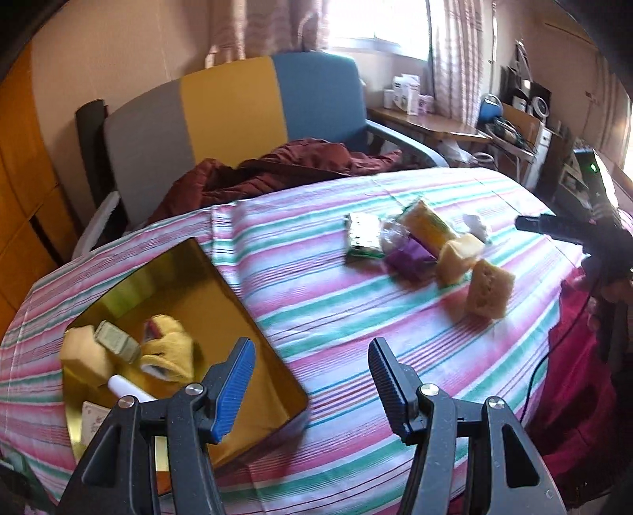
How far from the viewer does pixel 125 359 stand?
232 mm

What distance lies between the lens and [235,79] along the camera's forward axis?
26.58 inches

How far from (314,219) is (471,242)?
25.5cm

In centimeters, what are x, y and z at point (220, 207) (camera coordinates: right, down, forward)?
(-18.7, -14.1, 46.2)

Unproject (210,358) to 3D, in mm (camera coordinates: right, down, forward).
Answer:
(-114, 93, 248)

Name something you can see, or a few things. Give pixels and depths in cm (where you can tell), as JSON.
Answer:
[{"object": "black cable", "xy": [531, 379]}, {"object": "small packet", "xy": [117, 341], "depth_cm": 23.0}, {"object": "yellow cloth", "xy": [170, 349], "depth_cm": 21.2}, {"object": "gold-lined box", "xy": [190, 285], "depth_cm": 32.3}, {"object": "white tube", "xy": [127, 386], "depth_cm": 16.1}, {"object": "sponge", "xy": [83, 353]}]

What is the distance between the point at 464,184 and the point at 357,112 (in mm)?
638

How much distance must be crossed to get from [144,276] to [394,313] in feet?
1.126

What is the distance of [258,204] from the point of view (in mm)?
454

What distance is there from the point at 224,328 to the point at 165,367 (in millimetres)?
91

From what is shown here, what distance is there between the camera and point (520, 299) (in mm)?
267

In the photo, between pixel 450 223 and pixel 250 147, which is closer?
pixel 450 223

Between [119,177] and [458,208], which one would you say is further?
[119,177]

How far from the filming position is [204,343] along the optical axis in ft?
0.859

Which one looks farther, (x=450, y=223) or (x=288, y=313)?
(x=450, y=223)

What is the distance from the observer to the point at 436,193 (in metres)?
0.471

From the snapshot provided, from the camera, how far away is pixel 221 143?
2.614 ft

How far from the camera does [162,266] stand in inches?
12.05
